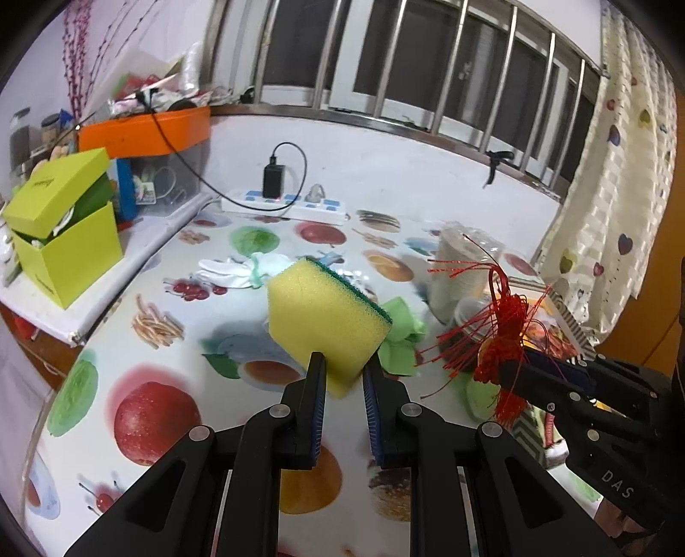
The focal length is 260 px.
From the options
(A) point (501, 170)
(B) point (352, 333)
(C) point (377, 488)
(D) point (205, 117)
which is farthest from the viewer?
(A) point (501, 170)

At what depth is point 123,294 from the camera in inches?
9.65

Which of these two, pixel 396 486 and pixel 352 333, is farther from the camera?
pixel 396 486

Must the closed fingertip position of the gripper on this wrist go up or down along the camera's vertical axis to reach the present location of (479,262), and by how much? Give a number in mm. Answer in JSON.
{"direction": "up", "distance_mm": 67}

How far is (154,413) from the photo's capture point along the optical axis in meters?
0.162

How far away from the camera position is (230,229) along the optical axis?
0.422 metres

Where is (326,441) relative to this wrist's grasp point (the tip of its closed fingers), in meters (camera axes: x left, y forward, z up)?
(0.012, 0.058, -0.086)

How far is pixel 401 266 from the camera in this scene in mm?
425

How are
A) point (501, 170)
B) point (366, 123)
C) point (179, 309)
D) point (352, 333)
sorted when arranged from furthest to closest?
point (501, 170) > point (366, 123) > point (179, 309) > point (352, 333)

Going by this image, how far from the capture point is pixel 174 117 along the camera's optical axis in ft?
0.980

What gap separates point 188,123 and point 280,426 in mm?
491

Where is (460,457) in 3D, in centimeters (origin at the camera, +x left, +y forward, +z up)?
(-3.5, 6.1, -5.0)

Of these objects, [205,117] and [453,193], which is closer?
[205,117]

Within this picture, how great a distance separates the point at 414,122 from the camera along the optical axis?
52.8 centimetres

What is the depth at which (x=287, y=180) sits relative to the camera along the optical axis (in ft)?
1.879

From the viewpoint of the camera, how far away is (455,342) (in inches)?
10.63

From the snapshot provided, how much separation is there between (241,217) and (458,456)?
50.5 cm

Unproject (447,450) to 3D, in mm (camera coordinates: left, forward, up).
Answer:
(-29, 58, -43)

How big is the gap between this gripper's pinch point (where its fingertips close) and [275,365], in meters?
0.129

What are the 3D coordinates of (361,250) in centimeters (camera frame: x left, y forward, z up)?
(-3.4, 44.5, 7.0)

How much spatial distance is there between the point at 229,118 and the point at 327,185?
293 mm

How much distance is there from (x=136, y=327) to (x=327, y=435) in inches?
8.67

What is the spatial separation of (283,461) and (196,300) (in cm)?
25.9

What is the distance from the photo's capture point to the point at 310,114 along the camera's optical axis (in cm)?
48.3

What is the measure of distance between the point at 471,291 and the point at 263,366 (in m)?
0.247

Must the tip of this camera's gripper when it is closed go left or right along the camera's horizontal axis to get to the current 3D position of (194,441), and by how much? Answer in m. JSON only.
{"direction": "left", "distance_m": 0.043}

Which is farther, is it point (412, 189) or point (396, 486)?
point (412, 189)
